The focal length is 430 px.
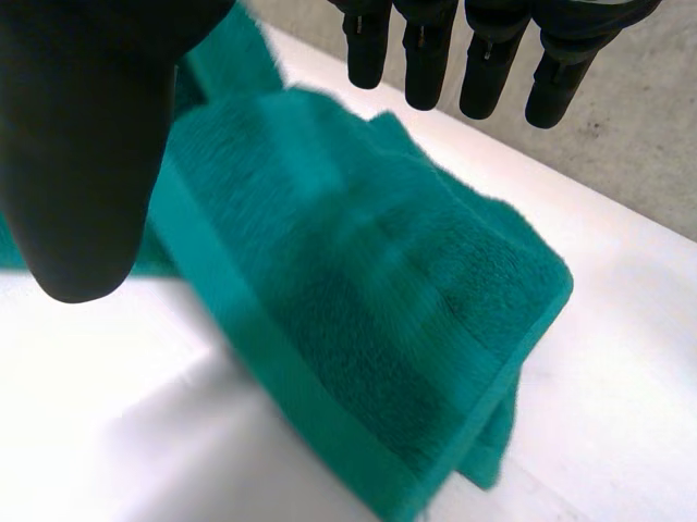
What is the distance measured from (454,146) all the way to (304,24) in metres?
0.427

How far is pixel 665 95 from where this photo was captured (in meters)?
0.536

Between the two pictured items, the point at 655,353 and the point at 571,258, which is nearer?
the point at 655,353

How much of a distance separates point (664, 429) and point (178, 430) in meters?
0.256

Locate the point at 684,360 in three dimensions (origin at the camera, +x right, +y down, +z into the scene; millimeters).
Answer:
(242, 73, 302)

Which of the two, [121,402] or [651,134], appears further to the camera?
[651,134]

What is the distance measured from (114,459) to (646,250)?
527 mm

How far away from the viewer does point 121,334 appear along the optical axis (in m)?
0.183

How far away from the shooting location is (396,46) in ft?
2.296

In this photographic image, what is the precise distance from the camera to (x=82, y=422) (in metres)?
0.154

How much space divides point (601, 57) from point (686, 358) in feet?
1.411

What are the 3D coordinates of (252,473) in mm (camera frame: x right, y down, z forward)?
(-34, 79, 156)

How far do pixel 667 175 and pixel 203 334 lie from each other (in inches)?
24.81

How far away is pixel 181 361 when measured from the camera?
0.594 ft

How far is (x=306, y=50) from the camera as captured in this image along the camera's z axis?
75.1 cm

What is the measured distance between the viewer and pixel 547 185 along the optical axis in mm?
552

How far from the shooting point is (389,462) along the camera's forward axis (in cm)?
17.3

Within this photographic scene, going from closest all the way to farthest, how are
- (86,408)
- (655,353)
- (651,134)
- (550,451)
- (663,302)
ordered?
(86,408) → (550,451) → (655,353) → (663,302) → (651,134)

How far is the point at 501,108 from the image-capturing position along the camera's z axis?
64.6cm

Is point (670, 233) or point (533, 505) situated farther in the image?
point (670, 233)

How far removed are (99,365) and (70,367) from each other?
10mm

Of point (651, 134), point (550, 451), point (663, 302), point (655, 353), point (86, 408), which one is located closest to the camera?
point (86, 408)

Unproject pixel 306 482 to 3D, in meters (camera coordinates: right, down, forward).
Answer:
(-0.014, 0.084, 0.159)
